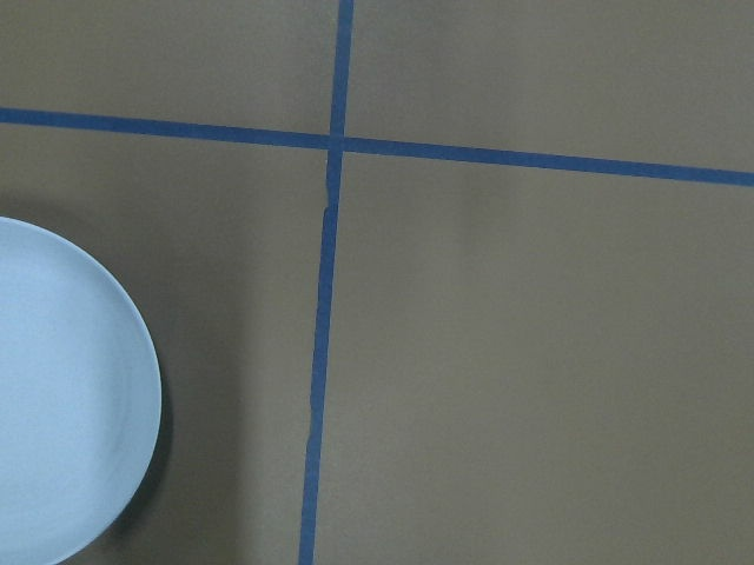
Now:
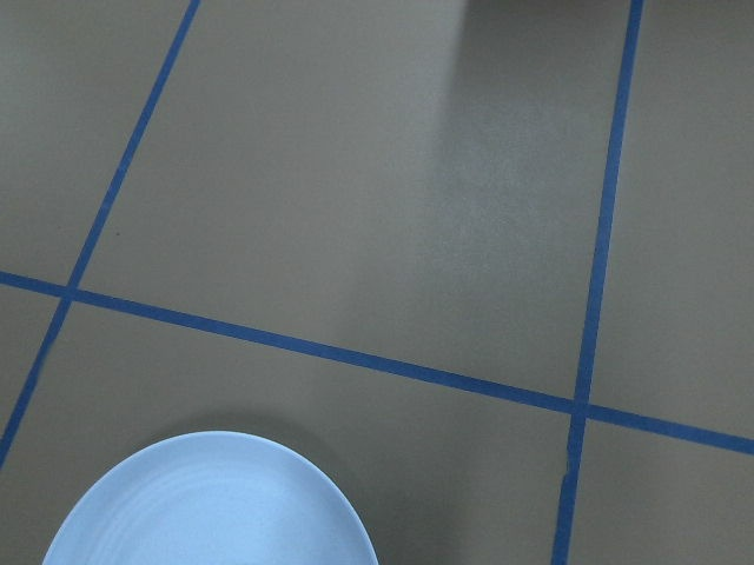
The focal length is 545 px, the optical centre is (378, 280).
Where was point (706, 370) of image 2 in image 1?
[454, 89]
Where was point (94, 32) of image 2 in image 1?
out of view
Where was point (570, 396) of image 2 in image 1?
[326, 131]
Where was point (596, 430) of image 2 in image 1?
[352, 161]
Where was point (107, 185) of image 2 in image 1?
out of view
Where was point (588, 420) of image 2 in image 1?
[344, 153]
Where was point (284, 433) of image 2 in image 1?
[31, 212]
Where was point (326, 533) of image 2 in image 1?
[94, 299]
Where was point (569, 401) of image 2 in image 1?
[325, 137]
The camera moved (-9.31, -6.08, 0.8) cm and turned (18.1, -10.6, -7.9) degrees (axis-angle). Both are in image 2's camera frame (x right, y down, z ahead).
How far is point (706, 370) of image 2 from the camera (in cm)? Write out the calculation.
Match in image 1: (454, 89)
Lens distortion: small
With the camera's turn undone = (454, 89) rotated by (-18.1, 10.6, 7.9) degrees = (568, 283)
Disparity in x = 568 - 706 = -138 px
Pixels from centre = 568 - 378 = 190 px
Depth = (focal length · move right - pixels from centre · move ahead) / disparity = (545 · (-9.31) - 190 · 0.8) / (-138) = (-5073.95 - 152) / (-138) = -5225.95 / (-138) = 37.9 cm
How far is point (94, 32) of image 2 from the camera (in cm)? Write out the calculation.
Match in image 1: out of view, so can't triangulate
Estimated depth ≈ 51.2 cm
